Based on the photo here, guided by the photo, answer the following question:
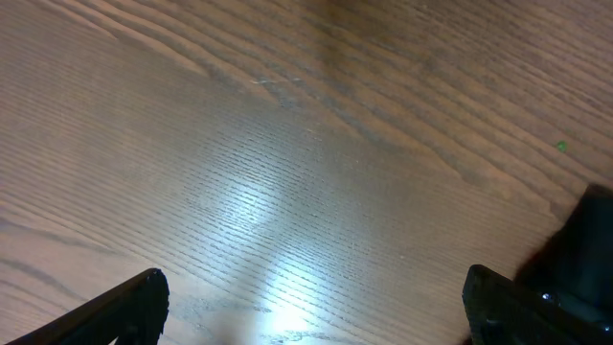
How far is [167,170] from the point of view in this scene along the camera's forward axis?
265mm

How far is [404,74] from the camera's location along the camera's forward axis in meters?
0.238

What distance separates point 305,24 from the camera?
0.232 metres

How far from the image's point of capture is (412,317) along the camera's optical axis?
0.290 m

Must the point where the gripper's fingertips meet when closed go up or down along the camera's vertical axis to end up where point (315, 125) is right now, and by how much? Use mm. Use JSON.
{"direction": "up", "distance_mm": 72}

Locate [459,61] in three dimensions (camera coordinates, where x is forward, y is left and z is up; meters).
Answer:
(0.234, -0.114, 0.084)

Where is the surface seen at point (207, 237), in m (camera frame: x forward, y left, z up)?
(0.279, 0.091, -0.058)

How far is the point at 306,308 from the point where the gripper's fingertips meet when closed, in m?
0.219

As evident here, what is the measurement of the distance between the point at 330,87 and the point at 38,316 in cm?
36.3

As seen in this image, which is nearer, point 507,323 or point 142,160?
point 507,323

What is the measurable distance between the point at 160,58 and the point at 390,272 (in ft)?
0.865

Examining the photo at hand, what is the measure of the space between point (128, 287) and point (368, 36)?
22.2 centimetres

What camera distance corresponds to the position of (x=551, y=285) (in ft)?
0.791

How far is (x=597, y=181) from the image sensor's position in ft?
0.825

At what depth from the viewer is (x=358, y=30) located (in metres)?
0.231

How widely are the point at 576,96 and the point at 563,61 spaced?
0.095 feet

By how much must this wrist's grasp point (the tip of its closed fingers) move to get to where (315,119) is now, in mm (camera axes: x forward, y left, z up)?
(154, -6, 76)

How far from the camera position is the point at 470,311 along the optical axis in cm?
9.1

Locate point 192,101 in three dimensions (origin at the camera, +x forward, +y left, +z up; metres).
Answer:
(0.250, 0.093, 0.058)

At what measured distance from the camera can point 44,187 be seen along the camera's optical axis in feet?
0.900

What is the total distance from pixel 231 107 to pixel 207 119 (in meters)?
0.022

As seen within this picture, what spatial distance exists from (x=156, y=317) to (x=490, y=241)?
271mm

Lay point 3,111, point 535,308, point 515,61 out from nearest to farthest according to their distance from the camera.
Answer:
point 535,308 → point 515,61 → point 3,111

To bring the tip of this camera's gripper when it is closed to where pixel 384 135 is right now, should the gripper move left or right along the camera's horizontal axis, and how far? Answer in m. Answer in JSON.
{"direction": "right", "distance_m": 0.062}

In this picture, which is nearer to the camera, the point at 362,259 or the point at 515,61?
the point at 515,61

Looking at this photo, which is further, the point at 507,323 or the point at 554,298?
the point at 554,298

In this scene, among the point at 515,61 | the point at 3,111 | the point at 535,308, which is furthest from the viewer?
the point at 3,111
